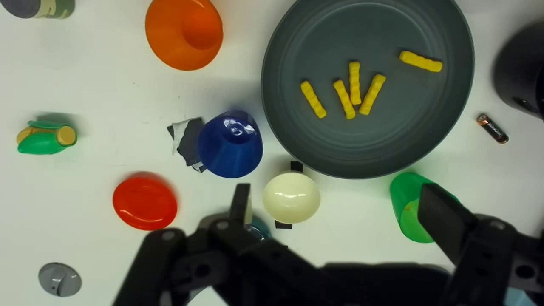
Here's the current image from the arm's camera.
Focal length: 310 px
**Quick check: width of the dark blue cup in millimetres? A rough figure will do.**
roughly 79 millimetres

**How wide is the red plate near (144, 199), so I know how far to open the claw in millimetres? A rough figure will do.**
roughly 94 millimetres

**Between the grey plate near (333, 32) and the dark blue cup near (229, 145), what's the distance in millimetres? A rough figure will do.**
roughly 188 millimetres

